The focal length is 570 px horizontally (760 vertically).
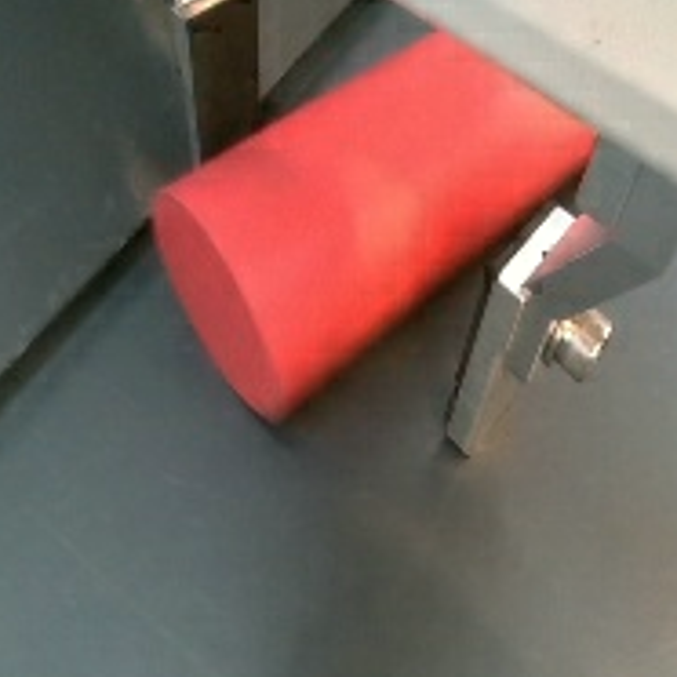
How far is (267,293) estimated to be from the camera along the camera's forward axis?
110 mm

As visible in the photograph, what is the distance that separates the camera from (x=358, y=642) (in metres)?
0.11

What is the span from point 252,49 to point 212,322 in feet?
0.20

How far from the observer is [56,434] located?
0.420 feet

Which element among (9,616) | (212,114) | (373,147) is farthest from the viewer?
(212,114)

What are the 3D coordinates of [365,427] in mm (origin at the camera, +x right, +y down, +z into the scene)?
(6, 16, 134)

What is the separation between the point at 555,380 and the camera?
143 mm

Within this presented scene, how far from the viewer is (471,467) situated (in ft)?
0.42

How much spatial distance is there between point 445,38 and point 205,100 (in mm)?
64

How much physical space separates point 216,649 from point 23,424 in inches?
2.52

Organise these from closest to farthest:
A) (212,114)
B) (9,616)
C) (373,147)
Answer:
(9,616), (373,147), (212,114)

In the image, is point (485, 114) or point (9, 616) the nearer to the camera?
point (9, 616)

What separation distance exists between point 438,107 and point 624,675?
9.8cm

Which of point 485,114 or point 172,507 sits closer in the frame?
point 172,507

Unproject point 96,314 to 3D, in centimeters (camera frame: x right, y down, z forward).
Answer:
(-6.4, -0.5, 14.8)

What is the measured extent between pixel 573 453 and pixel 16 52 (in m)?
0.15

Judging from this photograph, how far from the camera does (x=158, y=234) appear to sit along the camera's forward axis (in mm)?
135

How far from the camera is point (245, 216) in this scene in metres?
0.12

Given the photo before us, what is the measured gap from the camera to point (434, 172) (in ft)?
0.43

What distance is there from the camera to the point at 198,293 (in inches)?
5.06

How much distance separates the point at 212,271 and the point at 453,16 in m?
0.06

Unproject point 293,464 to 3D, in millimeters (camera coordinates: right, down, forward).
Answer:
(-10, 21, 127)
